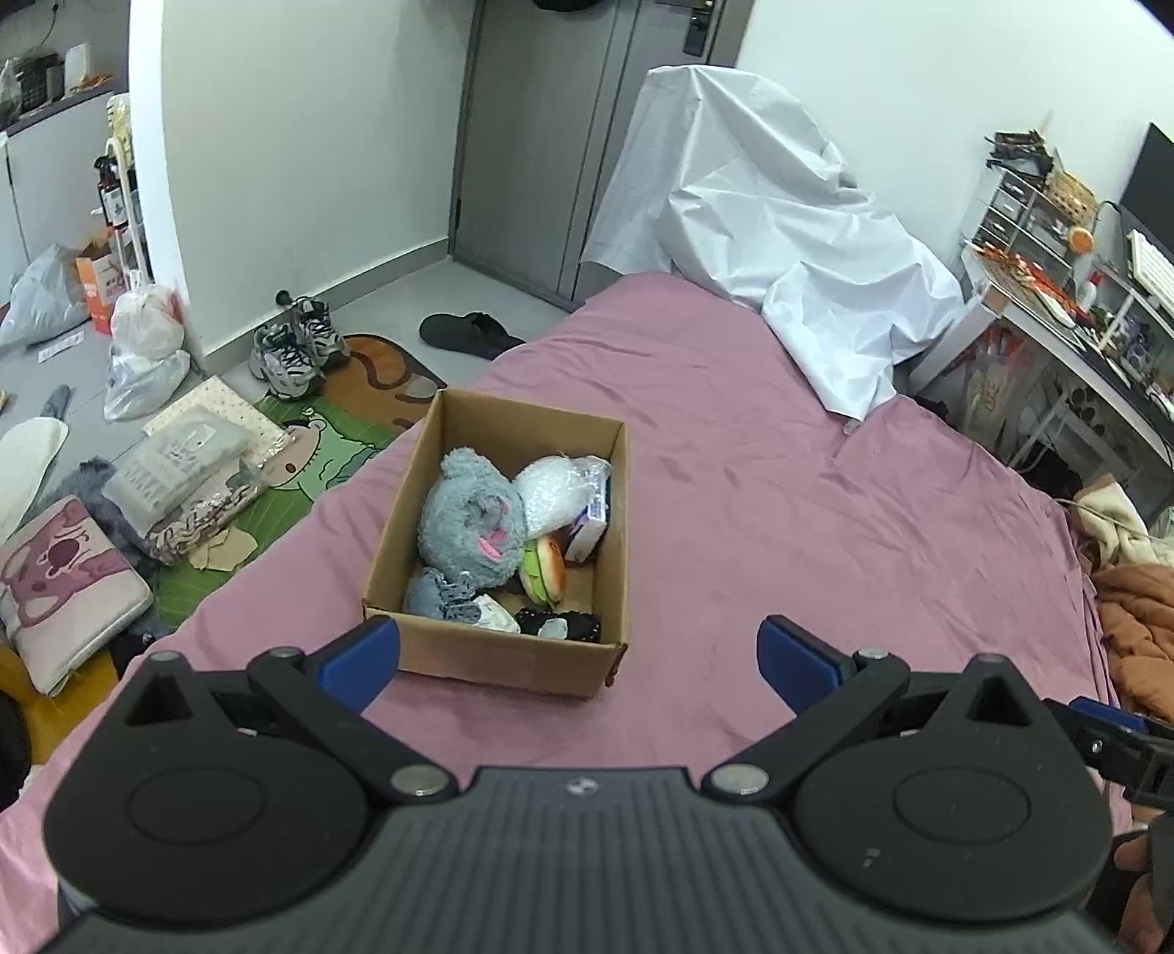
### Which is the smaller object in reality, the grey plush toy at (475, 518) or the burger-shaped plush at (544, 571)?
The burger-shaped plush

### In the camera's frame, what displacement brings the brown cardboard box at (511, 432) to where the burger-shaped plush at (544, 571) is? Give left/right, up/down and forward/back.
30 mm right, 106 mm down, 55 mm back

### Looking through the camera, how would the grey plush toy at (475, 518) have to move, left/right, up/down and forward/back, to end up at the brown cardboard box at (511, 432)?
20 mm right, 68 mm up, 53 mm forward

